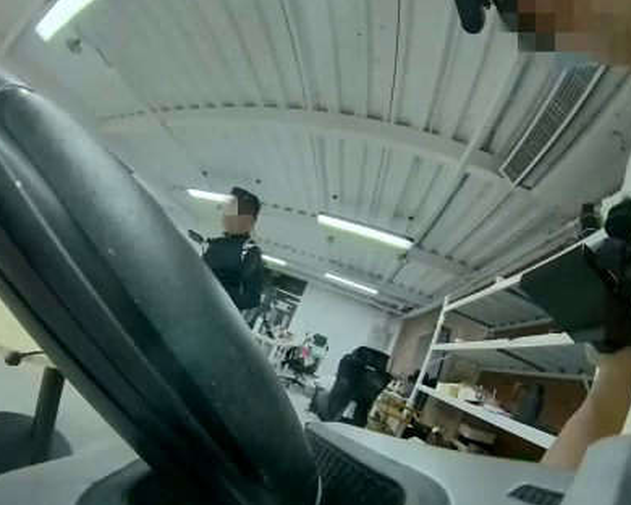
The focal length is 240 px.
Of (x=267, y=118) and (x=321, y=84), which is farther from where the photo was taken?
(x=267, y=118)

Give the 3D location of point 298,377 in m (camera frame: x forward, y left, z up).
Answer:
(4.430, 0.261, -2.462)

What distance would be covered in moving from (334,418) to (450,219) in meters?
2.56

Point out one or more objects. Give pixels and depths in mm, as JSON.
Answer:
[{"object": "black curved plastic handle", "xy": [107, 298], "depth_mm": 41}]

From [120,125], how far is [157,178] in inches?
56.04

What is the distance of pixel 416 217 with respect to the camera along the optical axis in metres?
3.16

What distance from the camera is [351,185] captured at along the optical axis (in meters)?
3.08

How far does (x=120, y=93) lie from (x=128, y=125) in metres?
0.49

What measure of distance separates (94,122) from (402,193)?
14.655 feet

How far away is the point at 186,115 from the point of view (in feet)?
8.09

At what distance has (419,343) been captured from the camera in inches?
135.26

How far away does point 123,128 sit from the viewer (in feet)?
8.82

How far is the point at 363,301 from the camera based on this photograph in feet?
17.30

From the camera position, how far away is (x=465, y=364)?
8.855 ft

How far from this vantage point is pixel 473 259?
11.228ft

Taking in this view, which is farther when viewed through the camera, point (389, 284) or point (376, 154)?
point (389, 284)

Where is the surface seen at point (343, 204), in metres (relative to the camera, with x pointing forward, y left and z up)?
(3.538, -0.400, 0.668)

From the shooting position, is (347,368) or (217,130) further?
(217,130)
